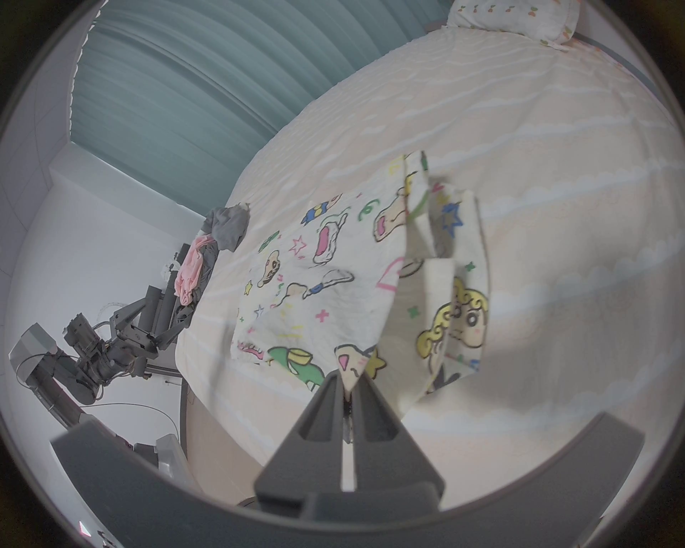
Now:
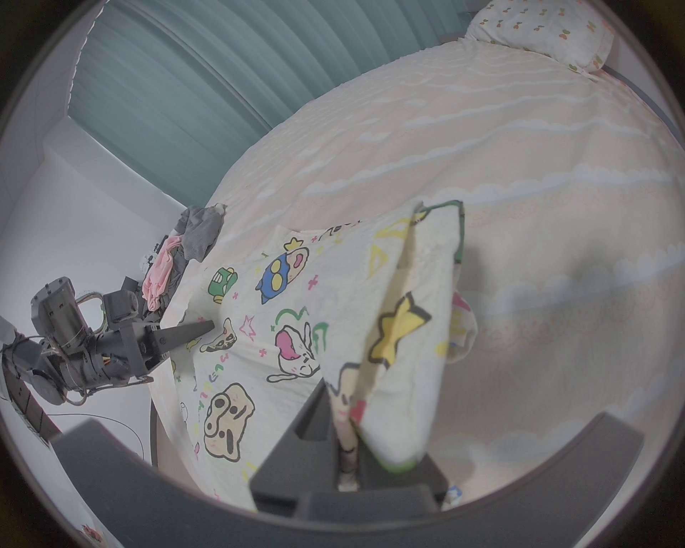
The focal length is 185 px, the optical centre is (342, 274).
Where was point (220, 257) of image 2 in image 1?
[254, 242]
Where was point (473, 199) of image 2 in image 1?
[444, 162]
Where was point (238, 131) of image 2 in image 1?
[245, 137]
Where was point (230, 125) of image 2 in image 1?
[237, 133]
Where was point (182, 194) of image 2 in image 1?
[196, 203]
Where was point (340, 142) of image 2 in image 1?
[348, 137]
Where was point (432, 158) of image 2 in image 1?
[417, 141]
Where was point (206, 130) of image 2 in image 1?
[214, 140]
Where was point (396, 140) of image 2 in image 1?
[391, 130]
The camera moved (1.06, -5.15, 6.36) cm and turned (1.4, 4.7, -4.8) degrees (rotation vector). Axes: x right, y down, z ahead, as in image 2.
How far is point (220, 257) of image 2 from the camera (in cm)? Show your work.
Same point in image 1: (254, 242)
Lens distortion: too large to triangulate
Depth by eye ≈ 32.4 cm
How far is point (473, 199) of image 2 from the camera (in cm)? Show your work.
Same point in image 1: (444, 162)
Lens distortion: too large to triangulate
Depth by eye ≈ 10.6 cm
